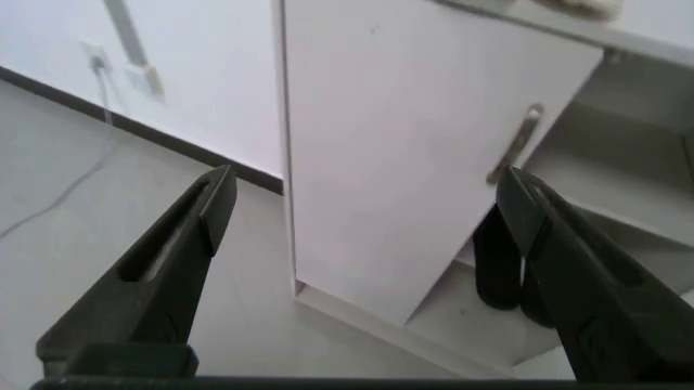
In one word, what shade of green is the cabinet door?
White
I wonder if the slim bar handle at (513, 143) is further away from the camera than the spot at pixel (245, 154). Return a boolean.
false
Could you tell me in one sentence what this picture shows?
Two dark gripper fingers are in front of a low cabinet with one door and open shelves holding dark items, beside a wall with sockets and a plugged-in cable running across a pale floor.
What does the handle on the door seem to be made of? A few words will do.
Metal, by the look of it.
